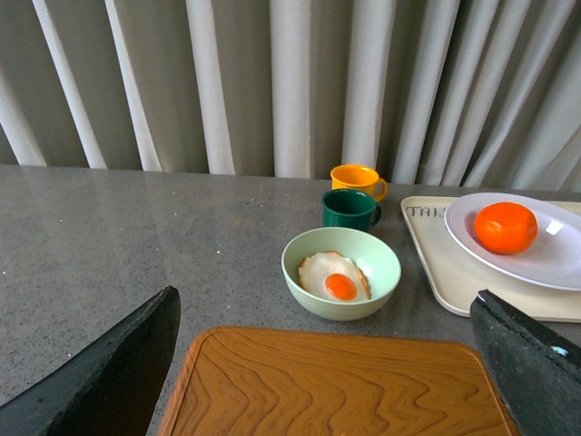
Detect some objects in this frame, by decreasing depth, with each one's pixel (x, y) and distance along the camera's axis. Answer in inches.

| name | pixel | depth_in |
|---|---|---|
| yellow mug | [360, 177] | 24.8 |
| gray curtain | [473, 93] | 22.8 |
| dark green mug | [351, 208] | 20.8 |
| white plate | [554, 260] | 19.3 |
| orange-red tomato | [507, 227] | 18.5 |
| cream tray | [455, 277] | 18.1 |
| light green bowl | [380, 264] | 16.7 |
| fried egg | [330, 275] | 16.5 |
| brown wooden board | [238, 381] | 12.6 |

